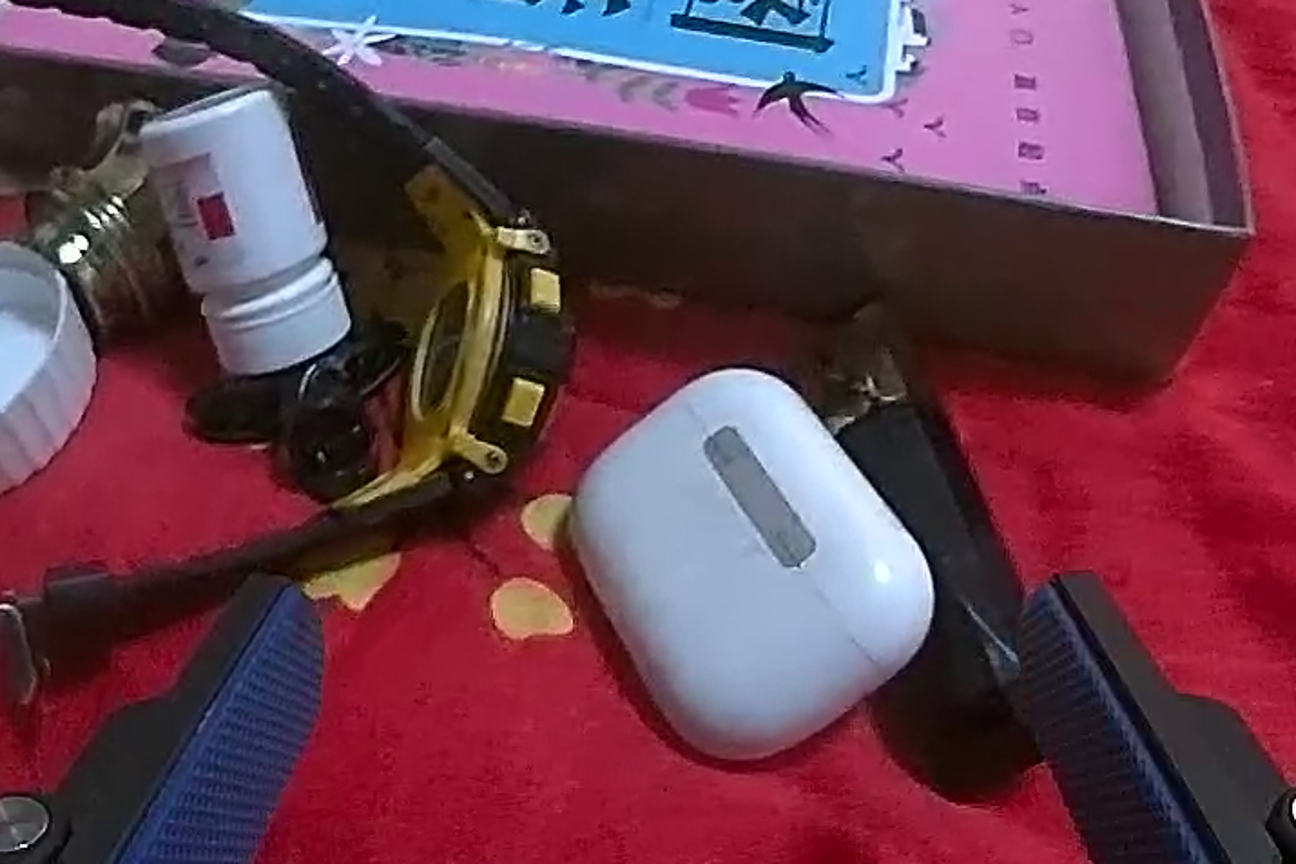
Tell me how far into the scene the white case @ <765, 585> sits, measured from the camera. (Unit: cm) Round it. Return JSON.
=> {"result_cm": 15}
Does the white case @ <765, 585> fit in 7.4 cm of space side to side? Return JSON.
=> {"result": true}
